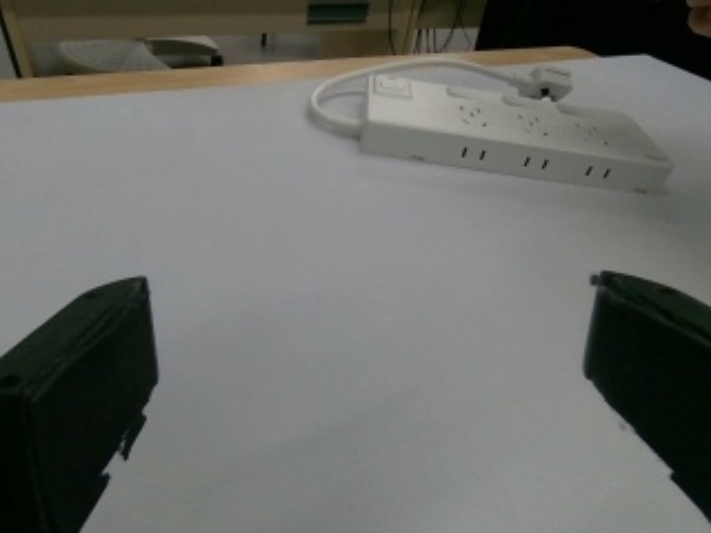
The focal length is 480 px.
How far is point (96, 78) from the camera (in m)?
0.43
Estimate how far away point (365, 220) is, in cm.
27.8
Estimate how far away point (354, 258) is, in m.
0.25
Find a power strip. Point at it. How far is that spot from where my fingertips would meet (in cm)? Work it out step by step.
Where the fingertips would meet: pixel (361, 298), depth ≈ 11.4 cm
Power strip: pixel (443, 125), depth ≈ 32.9 cm
Forward = object depth − fingertip depth = 32.9 − 11.4 = 21.5 cm
Right of the fingertips ≈ 7.4 cm
Down from the fingertips ≈ -10.4 cm
Straight-line distance = √(forward² + right² + down²) = √(21.5² + 7.4² + (-10.4)²) = 25.0 cm
